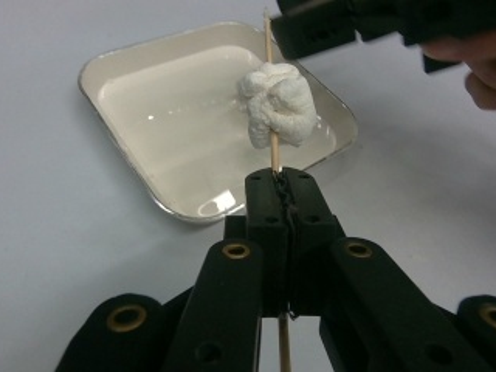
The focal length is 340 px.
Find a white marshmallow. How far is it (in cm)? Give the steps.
Location: (275, 90)
Opposite edges: (248, 113), (312, 97)
Size in the image = √((312 - 248)² + (113 - 97)²) = 66 px
Physical size ≈ 2.8 cm
Distance from the camera = focal length · physical size / size in the image = 340 · 2.8 / 66 = 14.4 cm
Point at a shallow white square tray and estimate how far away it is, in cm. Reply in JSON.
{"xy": [158, 84], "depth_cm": 24.9}
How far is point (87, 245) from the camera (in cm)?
17.8
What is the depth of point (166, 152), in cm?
21.7
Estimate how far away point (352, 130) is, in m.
0.232
